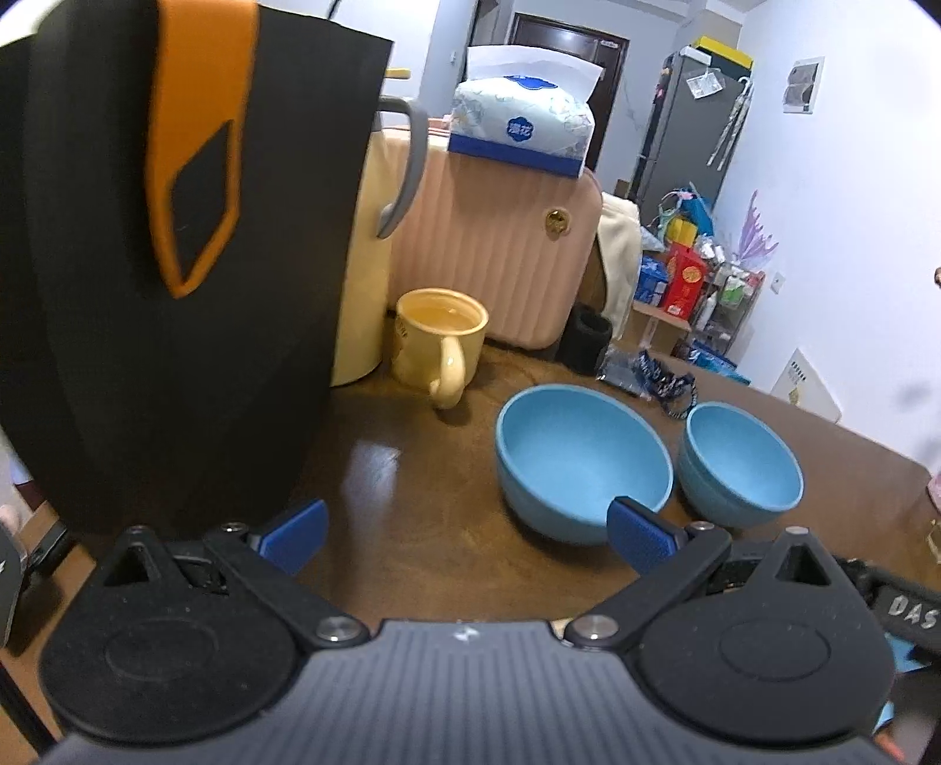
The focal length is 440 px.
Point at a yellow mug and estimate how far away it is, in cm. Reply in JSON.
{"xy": [442, 341], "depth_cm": 42.9}
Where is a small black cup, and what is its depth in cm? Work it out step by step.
Location: (584, 348)
Edges: (563, 332), (607, 349)
Size in the image = sqrt((607 - 563)^2 + (349 - 332)^2) = 47 px
Actual size: about 6.1 cm
Distance = focal length * actual size / size in the image = 440 * 6.1 / 47 = 57.1 cm
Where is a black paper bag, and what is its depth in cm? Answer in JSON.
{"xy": [159, 285], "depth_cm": 12.4}
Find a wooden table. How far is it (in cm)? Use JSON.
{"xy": [411, 488], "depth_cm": 37.0}
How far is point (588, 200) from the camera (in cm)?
44.0
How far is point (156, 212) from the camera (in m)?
0.107
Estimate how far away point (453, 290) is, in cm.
50.3
